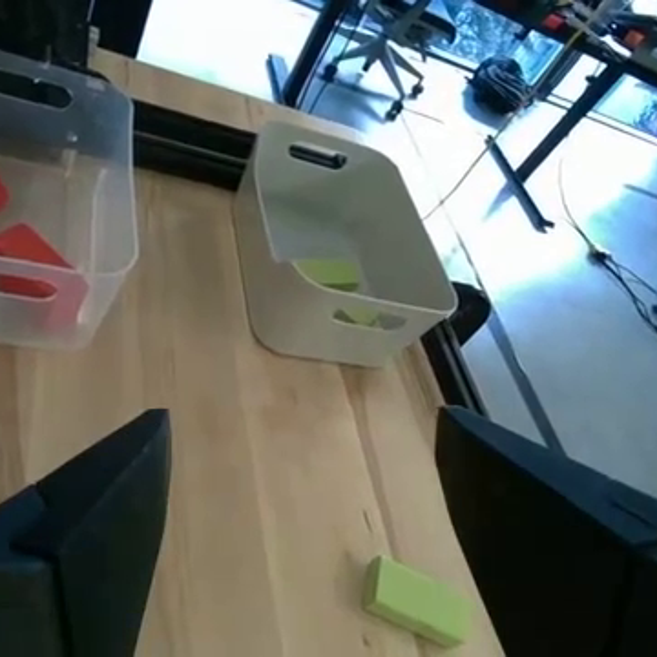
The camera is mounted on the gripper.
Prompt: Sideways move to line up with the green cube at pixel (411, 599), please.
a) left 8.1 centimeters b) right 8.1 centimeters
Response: b

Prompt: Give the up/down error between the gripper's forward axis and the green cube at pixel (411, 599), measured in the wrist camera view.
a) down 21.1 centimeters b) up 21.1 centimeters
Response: a

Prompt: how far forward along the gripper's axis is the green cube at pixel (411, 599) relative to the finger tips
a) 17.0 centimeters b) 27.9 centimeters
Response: a

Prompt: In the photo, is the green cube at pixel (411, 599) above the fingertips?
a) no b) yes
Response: a

